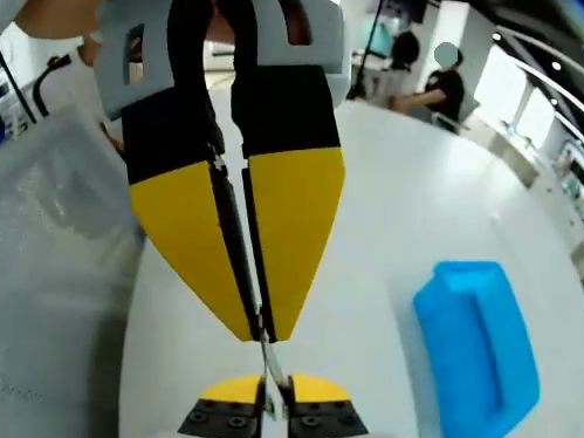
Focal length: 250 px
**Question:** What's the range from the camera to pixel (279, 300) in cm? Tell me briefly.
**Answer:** Close to 6.1 cm.

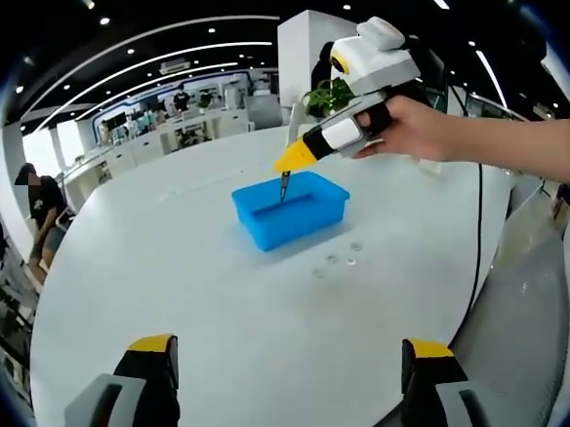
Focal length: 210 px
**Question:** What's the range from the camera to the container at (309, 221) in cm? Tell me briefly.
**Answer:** Close to 31.6 cm.

